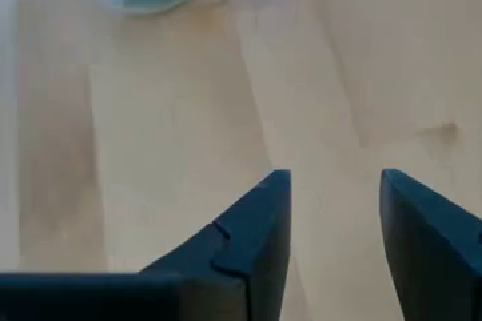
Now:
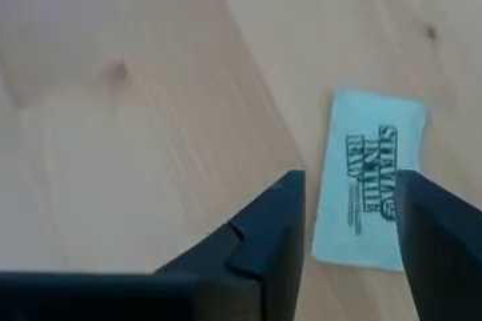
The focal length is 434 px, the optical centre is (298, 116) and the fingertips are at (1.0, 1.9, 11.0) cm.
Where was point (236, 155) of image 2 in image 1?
out of view
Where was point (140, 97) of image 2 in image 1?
[468, 153]
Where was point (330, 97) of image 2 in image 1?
out of view
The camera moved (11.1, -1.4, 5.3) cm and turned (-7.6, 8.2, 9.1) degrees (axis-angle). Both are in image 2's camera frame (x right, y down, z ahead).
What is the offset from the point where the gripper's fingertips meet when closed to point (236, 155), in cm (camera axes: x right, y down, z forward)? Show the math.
In image 1: out of view, so can't triangulate
Estimated depth ≈ 15.7 cm
Right of the camera = (x - centre x) * depth / focal length = (236 - 298) * 15.7 / 434 = -2.2 cm
Down from the camera = (y - centre y) * depth / focal length = (155 - 116) * 15.7 / 434 = 1.4 cm
From the fingertips = (right, down, depth) - fingertips = (-2.2, 1.4, 15.7) - (1.0, 1.9, 11.0) = (-3.2, -0.5, 4.7) cm
Between the fingers? no
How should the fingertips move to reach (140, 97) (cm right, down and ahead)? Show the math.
In image 1: (468, 153)
Lens distortion: small
With the camera's turn undone = (468, 153) rotated by (7.6, -8.2, -9.1) degrees = (399, 74)
Disparity in x = 399 - 140 = 259 px
Pixels from centre = 399 - 298 = 101 px
Depth = (focal length * move right - pixels from centre * move ahead) / disparity = (434 * 11.1 - 101 * 5.3) / 259 = (4817.4 - 535.3) / 259 = 4282.1 / 259 = 16.5 cm
Right of the camera = (x - centre x) * depth / focal length = (140 - 298) * 16.5 / 434 = -6.0 cm
Down from the camera = (y - centre y) * depth / focal length = (97 - 116) * 16.5 / 434 = -0.7 cm
From the fingertips = (right, down, depth) - fingertips = (-6.0, -0.7, 16.5) - (1.0, 1.9, 11.0) = (-7.0, -2.6, 5.5) cm
Between the fingers? no
